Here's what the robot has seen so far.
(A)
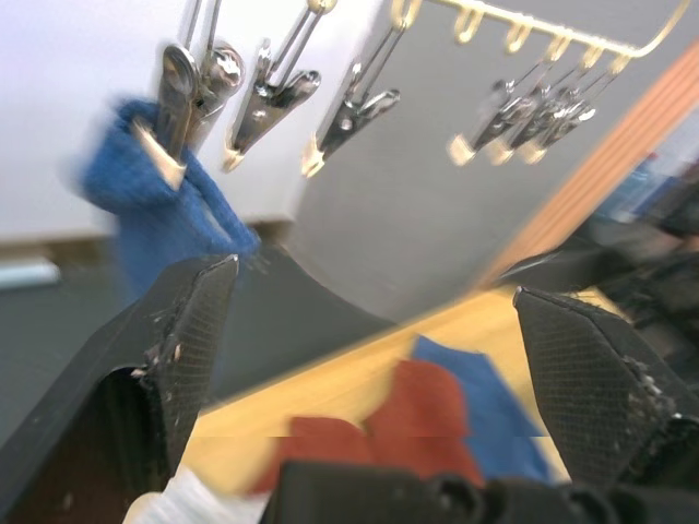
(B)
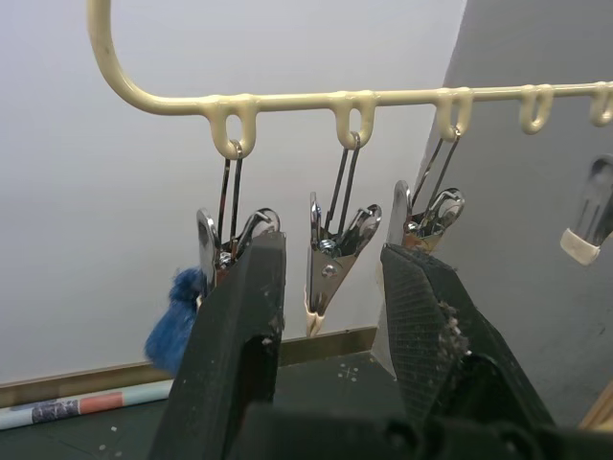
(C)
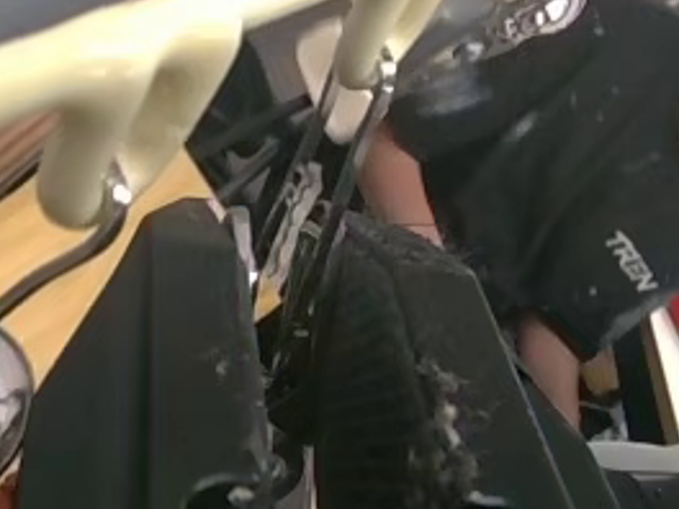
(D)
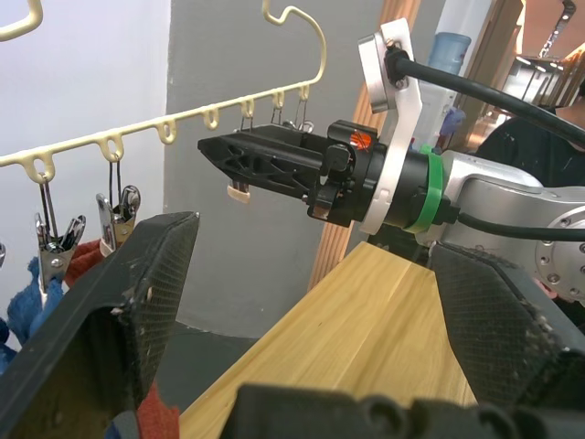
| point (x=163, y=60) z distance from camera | 954 mm. |
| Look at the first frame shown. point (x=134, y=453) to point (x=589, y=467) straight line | 75 mm. |
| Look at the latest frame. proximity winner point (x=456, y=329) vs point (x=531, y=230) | Point (x=456, y=329). |
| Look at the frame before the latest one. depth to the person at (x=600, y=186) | 1094 mm. |
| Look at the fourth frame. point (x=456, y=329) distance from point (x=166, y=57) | 1038 mm. |
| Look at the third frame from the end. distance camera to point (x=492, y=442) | 47 mm. |
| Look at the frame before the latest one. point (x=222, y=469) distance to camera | 63 mm. |
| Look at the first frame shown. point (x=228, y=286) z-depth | 96 mm. |
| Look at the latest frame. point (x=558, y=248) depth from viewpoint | 184 mm. |
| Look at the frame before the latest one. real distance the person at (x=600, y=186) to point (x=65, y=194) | 1057 mm. |
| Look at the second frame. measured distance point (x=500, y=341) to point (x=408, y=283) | 22 mm. |
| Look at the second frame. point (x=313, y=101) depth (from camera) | 173 mm. |
